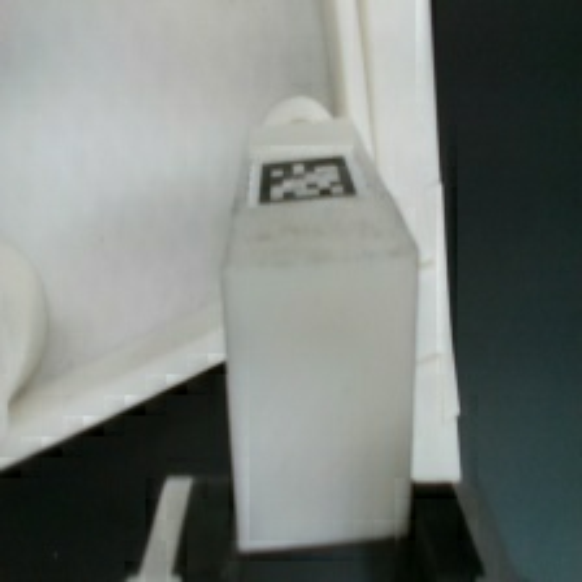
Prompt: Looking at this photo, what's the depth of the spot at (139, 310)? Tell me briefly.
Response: The camera is 162 millimeters from the spot at (139, 310).

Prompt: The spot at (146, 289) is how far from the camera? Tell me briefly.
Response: 161 millimeters or so.

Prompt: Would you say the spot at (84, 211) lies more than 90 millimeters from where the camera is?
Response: Yes.

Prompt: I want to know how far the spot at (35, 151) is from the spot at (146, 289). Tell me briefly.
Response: Roughly 48 millimeters.

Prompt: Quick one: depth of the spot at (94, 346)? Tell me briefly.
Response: The depth is 162 millimeters.

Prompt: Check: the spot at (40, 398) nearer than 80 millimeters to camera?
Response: No.

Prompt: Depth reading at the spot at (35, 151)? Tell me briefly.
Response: Close to 150 millimeters.

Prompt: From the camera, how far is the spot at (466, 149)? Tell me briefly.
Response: 168 millimeters or so.

